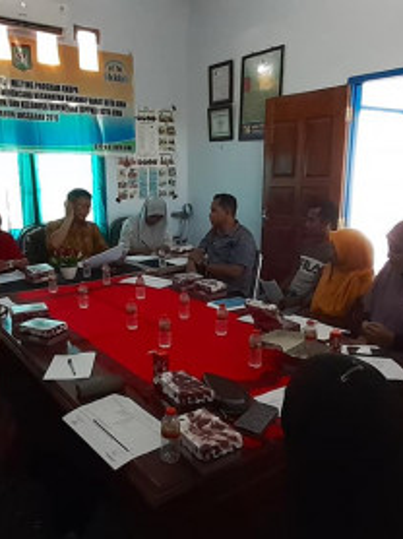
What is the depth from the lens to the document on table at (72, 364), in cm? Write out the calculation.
Opposite edges: (46, 369), (94, 364)
Physical span parallel to the image plane ≈ 17.2 cm
Apparent span = √((94 - 46)² + (369 - 364)²) = 48 px
Focal length ≈ 460 px
Depth = focal length · physical span / apparent span = 460 · 17.2 / 48 = 164.8 cm
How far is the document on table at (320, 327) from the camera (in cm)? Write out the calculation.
Opposite edges: (283, 316), (343, 330)
Physical span parallel to the image plane ≈ 26.8 cm
Apparent span = √((343 - 283)² + (330 - 316)²) = 62 px
Depth = focal length · physical span / apparent span = 460 · 26.8 / 62 = 198.8 cm
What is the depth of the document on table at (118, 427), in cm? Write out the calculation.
Opposite edges: (62, 418), (162, 445)
Physical span parallel to the image plane ≈ 28.4 cm
Apparent span = √((162 - 62)² + (445 - 418)²) = 104 px
Depth = focal length · physical span / apparent span = 460 · 28.4 / 104 = 125.6 cm
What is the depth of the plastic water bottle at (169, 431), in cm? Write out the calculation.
Opposite edges: (171, 406), (169, 463)
Physical span parallel to the image plane ≈ 14.5 cm
Apparent span = √((171 - 169)² + (463 - 406)²) = 57 px
Depth = focal length · physical span / apparent span = 460 · 14.5 / 57 = 117.0 cm
